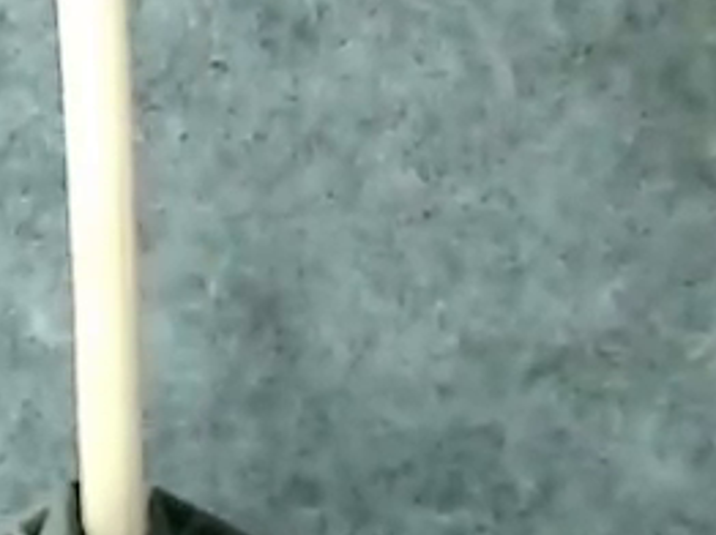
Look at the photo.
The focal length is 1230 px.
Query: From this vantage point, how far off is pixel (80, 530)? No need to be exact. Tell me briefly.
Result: Pixel (80, 530) is at a depth of 12 centimeters.
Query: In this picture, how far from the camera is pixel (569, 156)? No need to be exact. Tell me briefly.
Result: Pixel (569, 156) is at a depth of 16 centimeters.
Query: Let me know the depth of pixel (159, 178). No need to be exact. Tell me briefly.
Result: Pixel (159, 178) sits 15 centimeters from the camera.
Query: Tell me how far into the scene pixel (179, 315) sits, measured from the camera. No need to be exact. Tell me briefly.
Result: The scene depth at pixel (179, 315) is 15 centimeters.
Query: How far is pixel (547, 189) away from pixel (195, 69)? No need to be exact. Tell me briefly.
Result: From pixel (547, 189) to pixel (195, 69) it is 5 centimeters.
